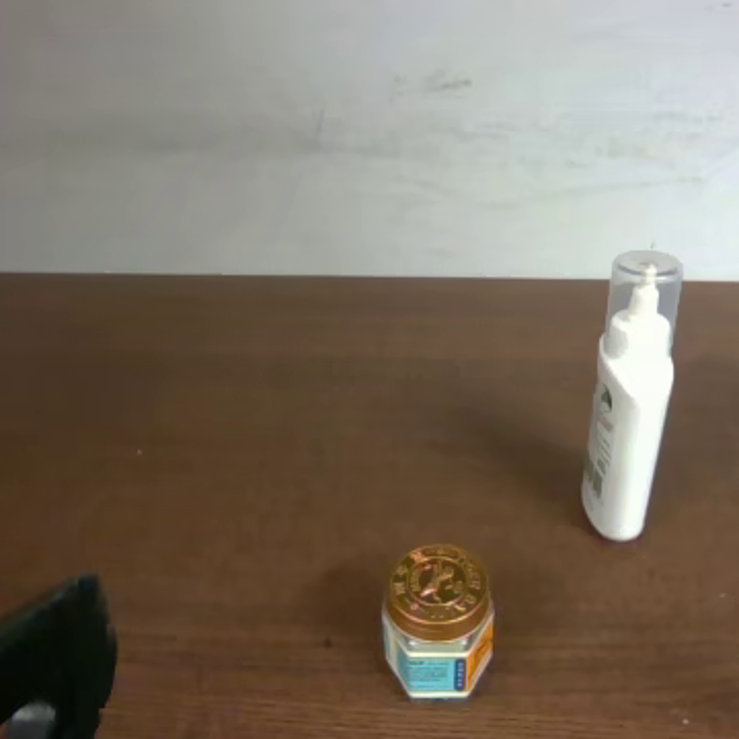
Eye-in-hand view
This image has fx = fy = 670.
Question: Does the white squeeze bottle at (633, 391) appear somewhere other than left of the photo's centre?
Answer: yes

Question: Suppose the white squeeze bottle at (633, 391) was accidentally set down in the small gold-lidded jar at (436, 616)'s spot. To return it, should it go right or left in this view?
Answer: right

